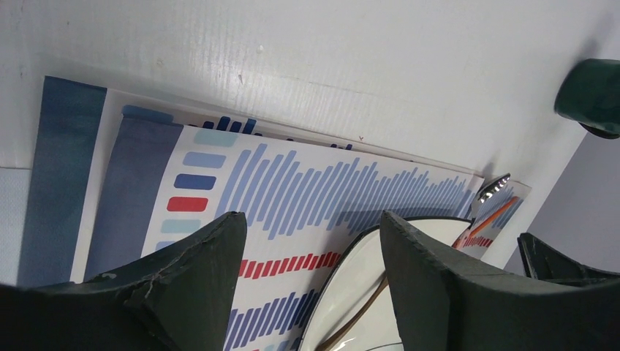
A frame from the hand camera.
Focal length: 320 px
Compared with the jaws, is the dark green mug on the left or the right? Right
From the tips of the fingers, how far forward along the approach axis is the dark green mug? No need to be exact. 26 centimeters
